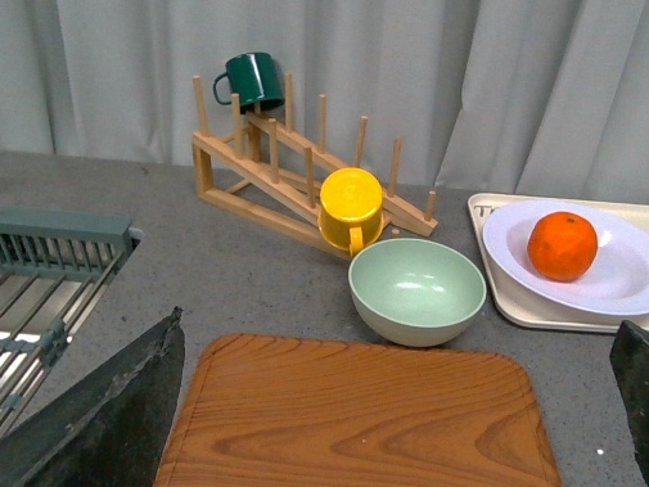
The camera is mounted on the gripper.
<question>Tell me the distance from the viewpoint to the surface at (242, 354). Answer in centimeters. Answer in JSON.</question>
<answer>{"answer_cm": 48.4}</answer>
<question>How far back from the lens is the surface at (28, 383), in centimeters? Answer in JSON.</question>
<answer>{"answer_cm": 51.8}</answer>
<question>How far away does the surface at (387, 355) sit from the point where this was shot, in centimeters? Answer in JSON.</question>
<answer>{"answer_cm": 48.6}</answer>
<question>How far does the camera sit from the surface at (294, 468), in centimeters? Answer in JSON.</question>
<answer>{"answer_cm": 38.9}</answer>
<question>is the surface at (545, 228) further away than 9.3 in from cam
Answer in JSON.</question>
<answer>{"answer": true}</answer>
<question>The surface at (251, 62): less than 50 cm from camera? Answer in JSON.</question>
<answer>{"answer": false}</answer>
